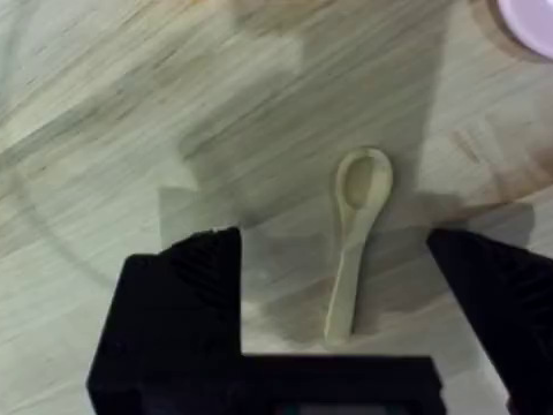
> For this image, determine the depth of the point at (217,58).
7.1 inches.
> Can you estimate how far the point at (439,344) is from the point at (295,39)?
7.0 inches.
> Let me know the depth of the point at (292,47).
7.1 inches.
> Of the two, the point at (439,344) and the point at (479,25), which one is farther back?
The point at (439,344).
